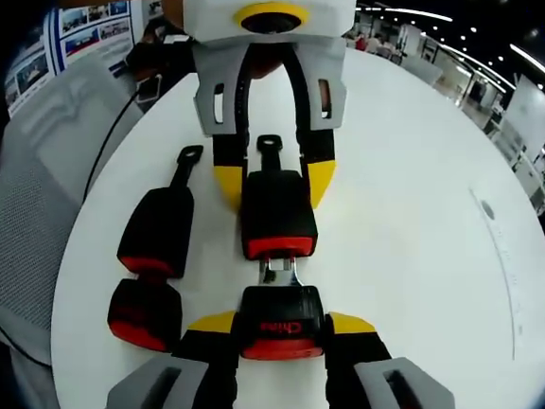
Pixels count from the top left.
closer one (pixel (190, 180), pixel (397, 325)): Pixel (397, 325).
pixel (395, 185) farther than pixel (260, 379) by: 11 cm.
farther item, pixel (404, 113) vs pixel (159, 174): Pixel (404, 113).
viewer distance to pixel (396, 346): 10 cm.
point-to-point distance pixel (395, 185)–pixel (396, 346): 17 cm.
